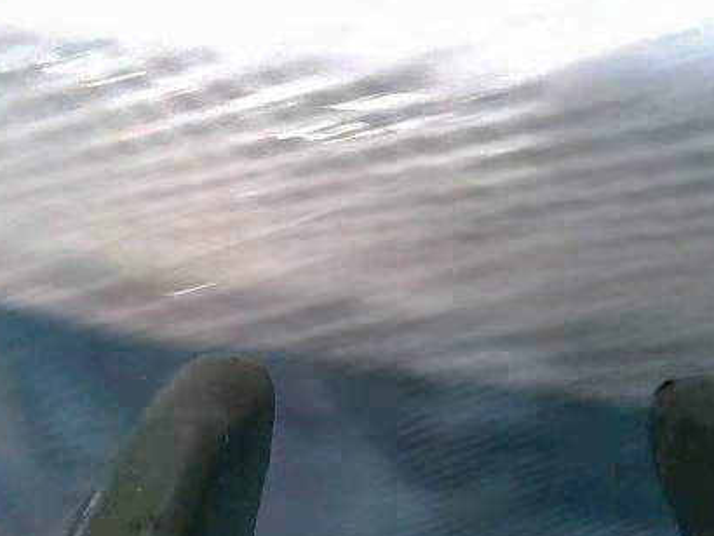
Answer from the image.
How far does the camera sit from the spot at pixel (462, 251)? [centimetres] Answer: 11.1 cm
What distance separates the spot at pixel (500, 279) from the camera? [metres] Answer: 0.113 m
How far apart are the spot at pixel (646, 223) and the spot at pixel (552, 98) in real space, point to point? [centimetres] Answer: 2.5 cm
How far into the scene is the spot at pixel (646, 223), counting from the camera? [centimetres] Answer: 9.9 cm
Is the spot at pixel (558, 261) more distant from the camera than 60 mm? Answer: Yes
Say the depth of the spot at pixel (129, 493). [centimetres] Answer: 6.4 cm
